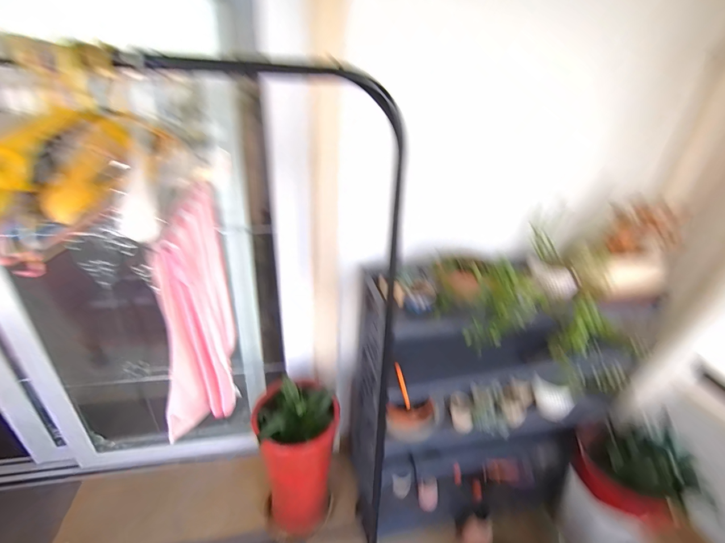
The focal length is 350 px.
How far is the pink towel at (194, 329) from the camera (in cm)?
59.2
